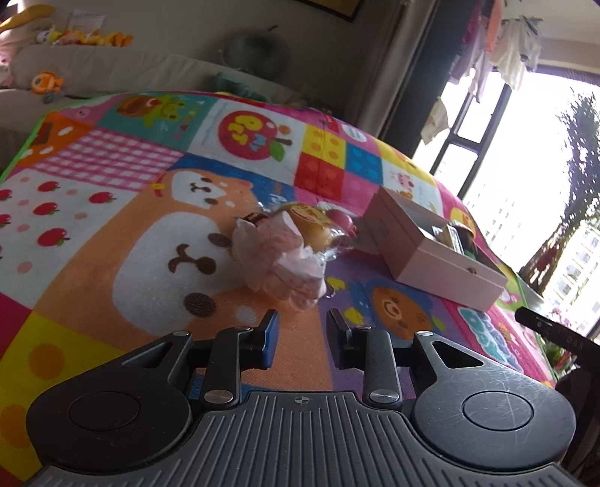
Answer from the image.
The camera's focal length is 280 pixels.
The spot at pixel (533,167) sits 182.3cm from the camera.
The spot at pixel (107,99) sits 40.7cm from the camera.
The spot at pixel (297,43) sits 113.0cm from the camera.
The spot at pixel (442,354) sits 8.0cm from the camera.
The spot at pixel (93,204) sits 21.9cm from the camera.
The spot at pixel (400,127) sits 109.3cm from the camera.
